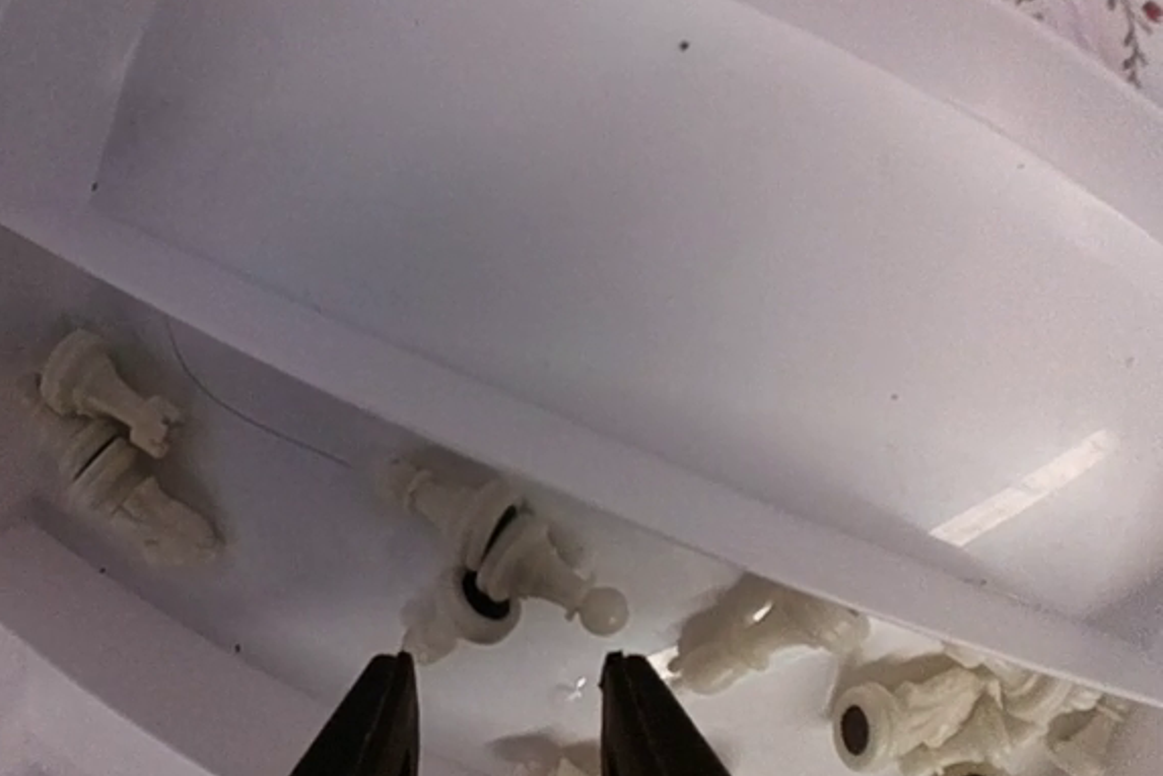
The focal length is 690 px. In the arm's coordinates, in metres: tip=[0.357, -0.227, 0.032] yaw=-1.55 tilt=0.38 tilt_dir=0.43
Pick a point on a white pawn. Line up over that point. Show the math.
White pawn: at (82, 384)
Spot straight below the gripper: (526, 629)
Gap right in the picture: about -0.085 m
Gap up in the picture: about 0.040 m
Picture right, in the arm's axes = (cos(yaw), sin(yaw)) = (cos(-1.55), sin(-1.55)) = (0.021, -1.000)
Picture up, in the arm's axes = (-sin(yaw), cos(yaw)) = (1.000, 0.021)
Move = gap right * picture right + gap up * picture up = -0.085 * (0.021, -1.000) + 0.040 * (1.000, 0.021) = (0.038, 0.086) m
Goal = tip + move = (0.357, -0.227) + (0.038, 0.086) = (0.395, -0.141) m
Distance to move = sqrt(0.038^2 + 0.086^2) = 0.094 m
Lined up already (within 0.02 m)? 0.094 >= 0.02, so no
